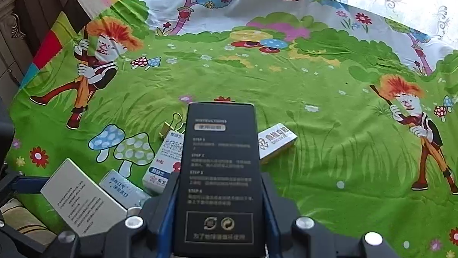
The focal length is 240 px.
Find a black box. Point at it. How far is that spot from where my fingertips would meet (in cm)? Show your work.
Where the fingertips would meet: at (222, 181), depth ≈ 12.9 cm
Black box: at (220, 209), depth ≈ 9.4 cm
Ahead = object depth − fingertip depth = 9.4 − 12.9 = -3.5 cm
Right of the fingertips ≈ -0.1 cm
Down from the fingertips ≈ 0.3 cm
Straight-line distance = √(ahead² + right² + down²) = √((-3.5)² + (-0.1)² + 0.3²) = 3.5 cm
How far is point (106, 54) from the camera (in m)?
0.427
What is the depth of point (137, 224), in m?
0.077
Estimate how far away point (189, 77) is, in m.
0.389
